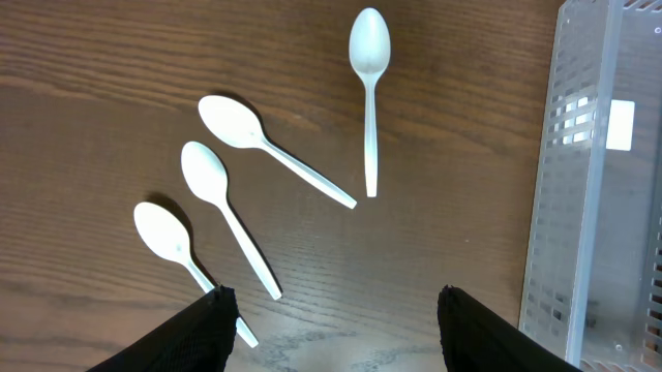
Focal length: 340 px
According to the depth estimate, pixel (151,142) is thirteen inches from the camera.
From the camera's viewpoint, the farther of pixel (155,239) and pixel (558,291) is pixel (155,239).
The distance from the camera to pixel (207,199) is twelve inches.
